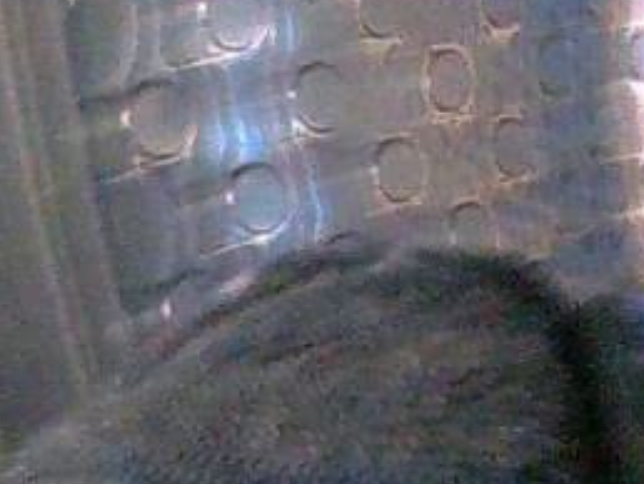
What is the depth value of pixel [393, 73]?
I'd estimate 40 centimetres.
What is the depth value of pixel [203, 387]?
I'd estimate 7 centimetres.
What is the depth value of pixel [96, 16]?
I'd estimate 31 centimetres.
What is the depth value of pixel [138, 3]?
I'd estimate 32 centimetres.
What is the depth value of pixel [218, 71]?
I'd estimate 35 centimetres.
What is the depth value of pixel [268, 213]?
I'd estimate 37 centimetres.
